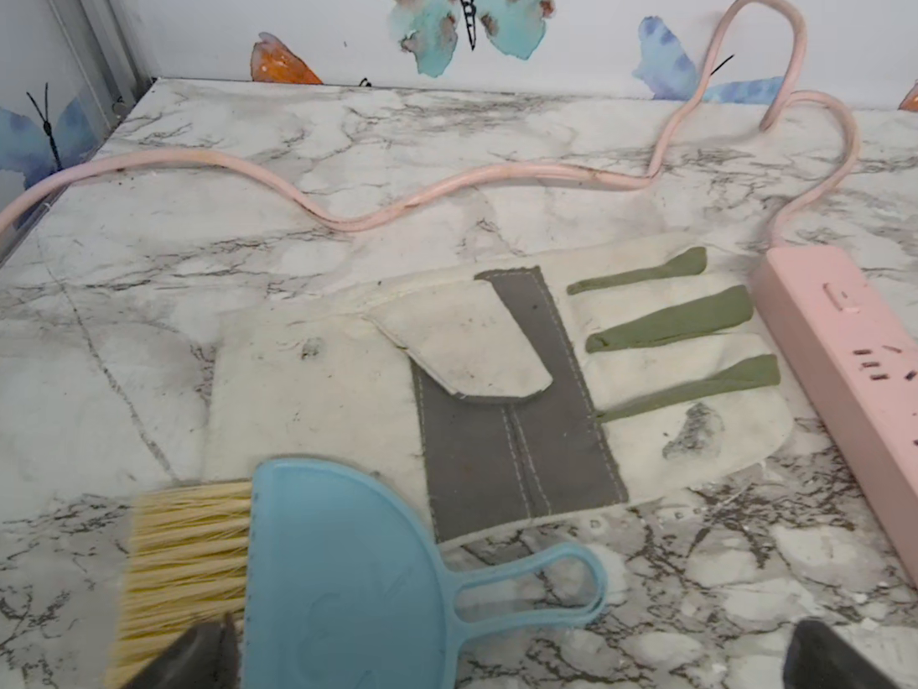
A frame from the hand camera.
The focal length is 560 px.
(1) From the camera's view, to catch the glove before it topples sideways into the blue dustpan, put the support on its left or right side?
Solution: Left.
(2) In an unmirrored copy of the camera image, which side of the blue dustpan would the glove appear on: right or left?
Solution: Right.
